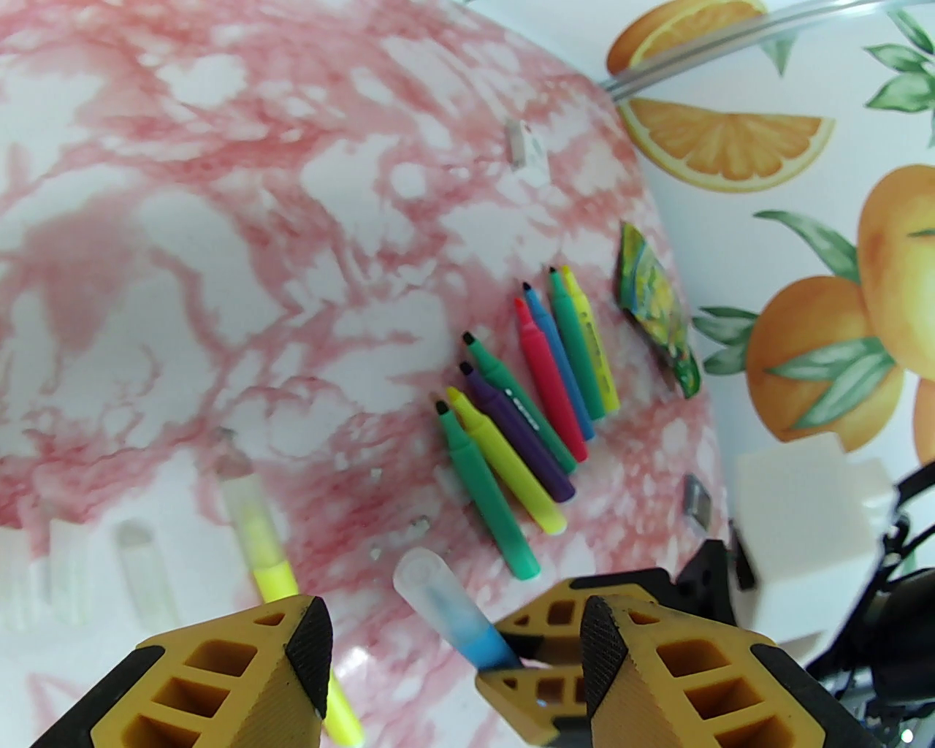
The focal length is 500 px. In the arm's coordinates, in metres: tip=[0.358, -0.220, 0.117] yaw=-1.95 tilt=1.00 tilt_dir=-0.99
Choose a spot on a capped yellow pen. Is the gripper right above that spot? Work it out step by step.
Capped yellow pen: at (262, 540)
Spot straight below the gripper: (236, 557)
Gap right in the image ≈ 0.007 m
Gap up in the image ≈ 0.009 m
Image right, in the arm's axes = (cos(yaw), sin(yaw)) = (cos(-1.95), sin(-1.95)) = (-0.370, -0.929)
Image up, in the arm's axes = (-sin(yaw), cos(yaw)) = (0.929, -0.370)
Move = gap right * image right + gap up * image up = 0.007 * (-0.370, -0.929) + 0.009 * (0.929, -0.370) = (0.006, -0.010) m
Goal = tip + move = (0.358, -0.220) + (0.006, -0.010) = (0.364, -0.230) m
Length of the move = sqrt(0.006^2 + (-0.010)^2) = 0.012 m
Lined up (within 0.02 m)? 0.012 < 0.02, so yes
